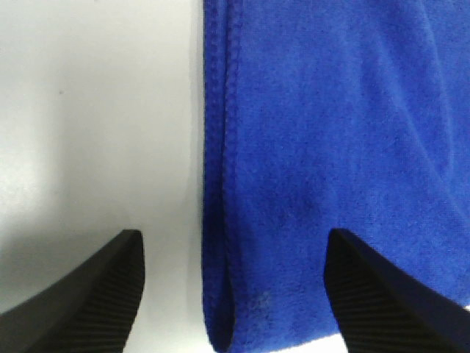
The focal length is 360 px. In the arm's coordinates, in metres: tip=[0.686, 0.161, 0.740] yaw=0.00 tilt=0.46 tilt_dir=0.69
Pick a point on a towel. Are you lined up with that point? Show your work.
Towel: at (338, 99)
Spot straight below the gripper: (225, 249)
Error right in the image ≈ 0.054 m
Error up in the image ≈ 0.055 m
Image right, in the arm's axes = (cos(yaw), sin(yaw)) = (cos(0.00), sin(0.00)) = (1.000, 0.000)
Image up, in the arm's axes = (-sin(yaw), cos(yaw)) = (0.000, 1.000)
Move = error right · image right + error up · image up = 0.054 · (1.000, 0.000) + 0.055 · (0.000, 1.000) = (0.054, 0.055) m
Target = tip + move = (0.686, 0.161) + (0.054, 0.055) = (0.740, 0.216) m
Length of the move = √(0.054² + 0.055²) = 0.077 m
Lined up (within 0.02 m)? 0.077 ≥ 0.02, so no
